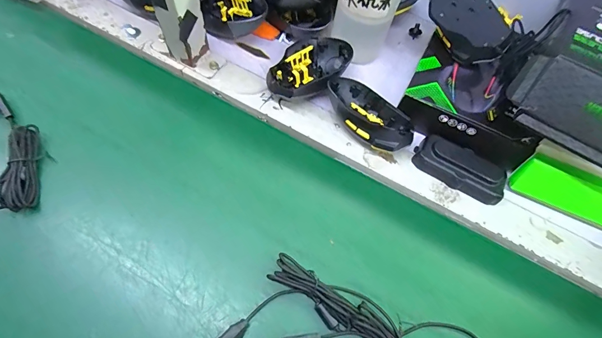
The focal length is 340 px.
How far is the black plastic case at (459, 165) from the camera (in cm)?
40.5
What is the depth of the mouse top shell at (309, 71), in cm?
44.7
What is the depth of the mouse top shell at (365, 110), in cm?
41.7
